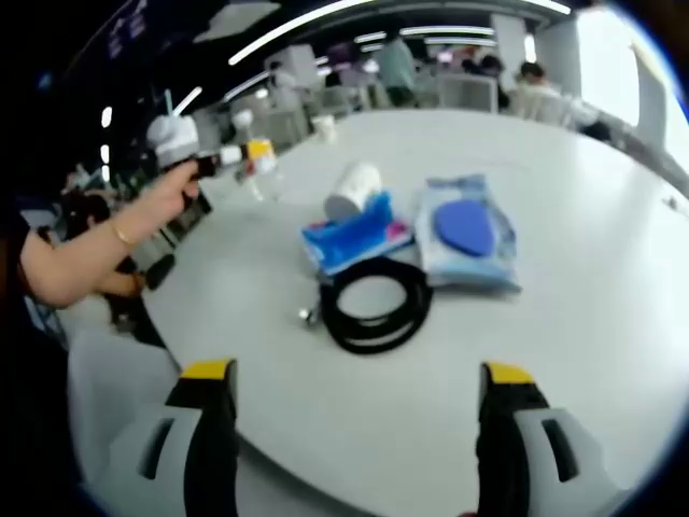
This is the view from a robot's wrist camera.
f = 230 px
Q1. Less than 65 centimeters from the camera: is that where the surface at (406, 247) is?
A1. yes

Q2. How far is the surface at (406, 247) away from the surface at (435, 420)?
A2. 19.4 centimeters

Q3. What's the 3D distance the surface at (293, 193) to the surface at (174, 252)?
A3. 33.9 centimeters

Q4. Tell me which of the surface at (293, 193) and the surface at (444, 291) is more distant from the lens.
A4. the surface at (293, 193)

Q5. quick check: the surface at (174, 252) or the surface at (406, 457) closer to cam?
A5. the surface at (406, 457)

